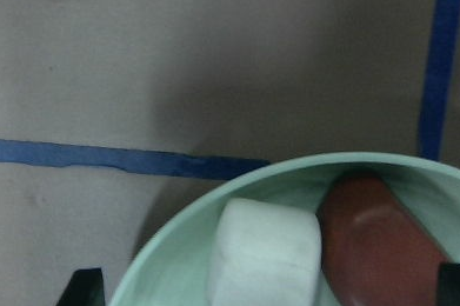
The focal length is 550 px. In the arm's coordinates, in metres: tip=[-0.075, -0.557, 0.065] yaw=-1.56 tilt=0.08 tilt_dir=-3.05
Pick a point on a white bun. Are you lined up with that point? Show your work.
White bun: pixel (262, 278)
Going straight down, the gripper lands at: (261, 246)
Gap right in the picture ≈ 0.000 m
Gap up in the picture ≈ -0.011 m
Picture right, in the arm's axes = (cos(yaw), sin(yaw)) = (cos(-1.56), sin(-1.56)) = (0.011, -1.000)
Picture up, in the arm's axes = (-sin(yaw), cos(yaw)) = (1.000, 0.011)
Move = gap right × picture right + gap up × picture up = 0.000 × (0.011, -1.000) + (-0.011) × (1.000, 0.011) = (-0.011, 0.000) m
Goal = tip + move = (-0.075, -0.557) + (-0.011, 0.000) = (-0.086, -0.557) m
Length of the move = √((-0.011)² + 0.000²) = 0.011 m
Lined up (within 0.02 m)? 0.011 < 0.02, so yes
